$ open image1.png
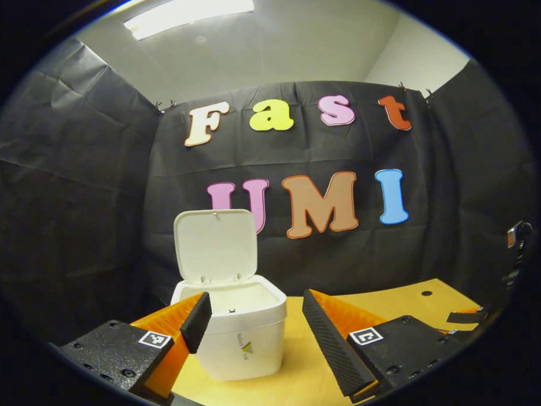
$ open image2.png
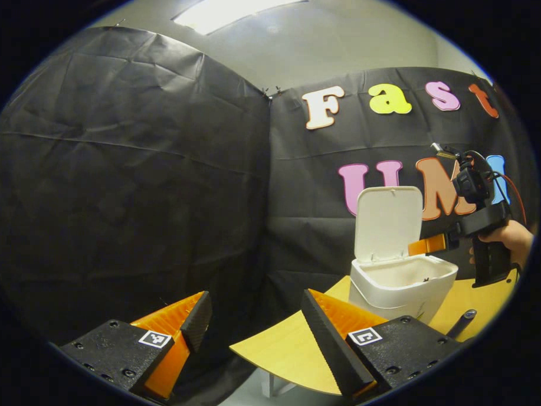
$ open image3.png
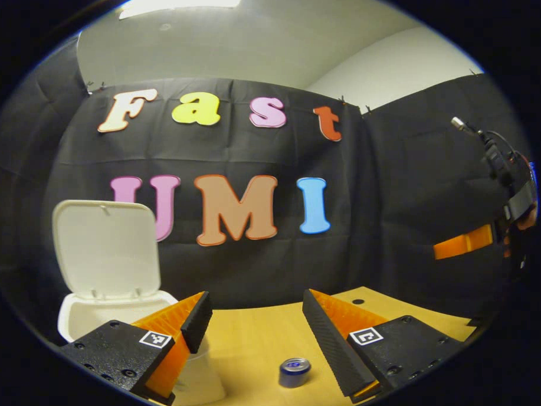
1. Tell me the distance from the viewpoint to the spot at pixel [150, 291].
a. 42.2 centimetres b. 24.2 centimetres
b
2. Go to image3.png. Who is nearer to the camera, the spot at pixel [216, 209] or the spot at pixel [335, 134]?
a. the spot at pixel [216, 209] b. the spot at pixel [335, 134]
a
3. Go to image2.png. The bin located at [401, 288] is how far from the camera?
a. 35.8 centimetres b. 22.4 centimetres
b
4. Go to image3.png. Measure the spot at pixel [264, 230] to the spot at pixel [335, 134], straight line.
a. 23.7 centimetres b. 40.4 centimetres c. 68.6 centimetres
c
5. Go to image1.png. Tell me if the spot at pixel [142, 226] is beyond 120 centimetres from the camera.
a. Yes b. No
b
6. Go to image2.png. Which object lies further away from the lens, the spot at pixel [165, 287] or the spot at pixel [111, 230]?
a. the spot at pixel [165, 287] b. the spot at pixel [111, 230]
a
